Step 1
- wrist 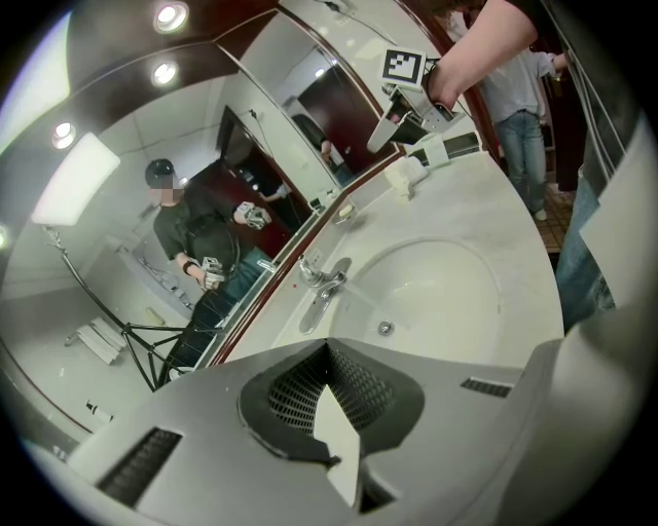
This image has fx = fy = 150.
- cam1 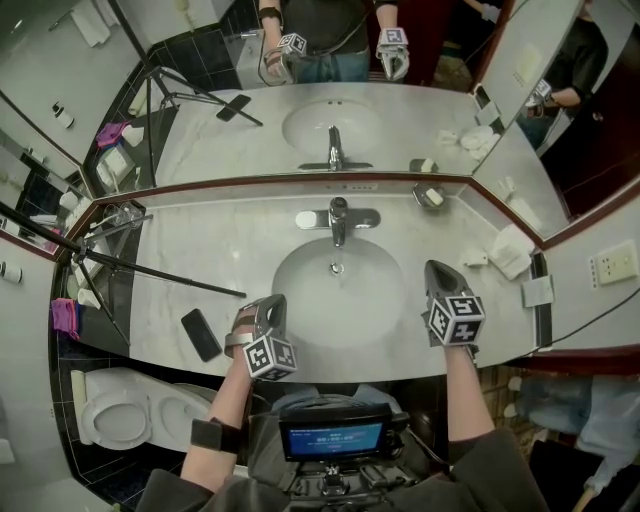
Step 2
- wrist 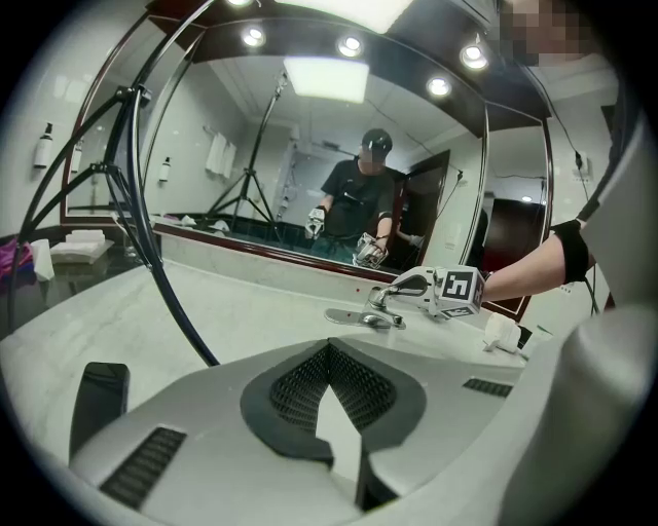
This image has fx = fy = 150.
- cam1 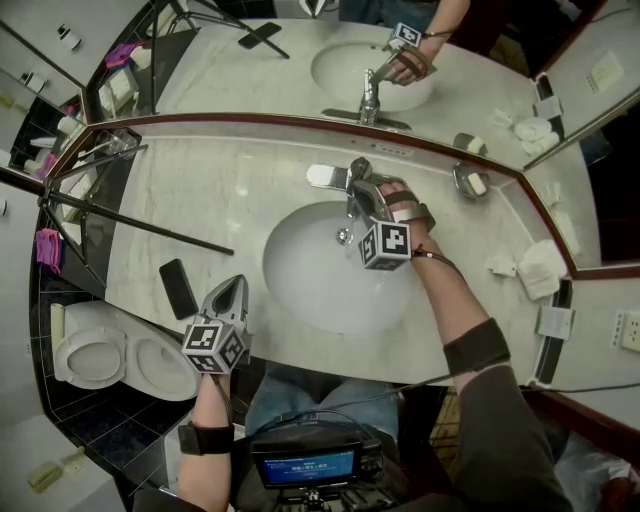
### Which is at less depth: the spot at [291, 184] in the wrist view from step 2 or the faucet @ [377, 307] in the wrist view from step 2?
the faucet @ [377, 307] in the wrist view from step 2

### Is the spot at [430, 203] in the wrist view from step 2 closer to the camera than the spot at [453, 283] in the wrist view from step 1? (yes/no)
no

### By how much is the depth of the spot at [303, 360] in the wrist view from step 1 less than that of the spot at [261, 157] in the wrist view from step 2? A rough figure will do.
146 centimetres

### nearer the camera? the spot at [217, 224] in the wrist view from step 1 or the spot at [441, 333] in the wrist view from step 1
the spot at [441, 333] in the wrist view from step 1

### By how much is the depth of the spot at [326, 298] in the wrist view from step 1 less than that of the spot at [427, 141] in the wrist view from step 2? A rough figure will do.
80 centimetres

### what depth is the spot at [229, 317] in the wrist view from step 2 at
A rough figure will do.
31 centimetres

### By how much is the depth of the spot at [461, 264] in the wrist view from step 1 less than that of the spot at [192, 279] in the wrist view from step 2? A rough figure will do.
8 centimetres

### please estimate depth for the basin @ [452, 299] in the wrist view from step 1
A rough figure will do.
34 centimetres

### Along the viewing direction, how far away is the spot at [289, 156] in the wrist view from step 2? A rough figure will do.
169 centimetres

